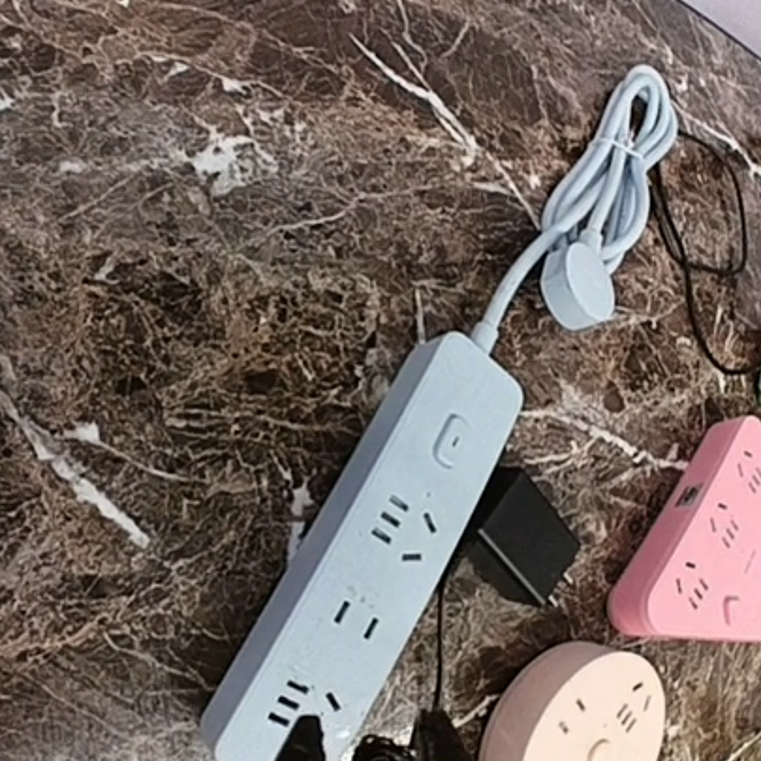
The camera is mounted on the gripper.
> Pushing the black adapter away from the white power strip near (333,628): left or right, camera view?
right
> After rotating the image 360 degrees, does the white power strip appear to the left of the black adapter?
yes
